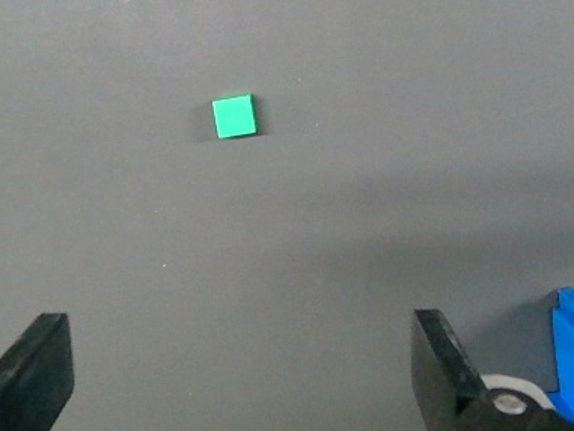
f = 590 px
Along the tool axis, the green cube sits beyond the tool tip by 15.2 inches.
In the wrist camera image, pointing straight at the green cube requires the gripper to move up.
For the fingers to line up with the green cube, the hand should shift 1.3 inches to the left.
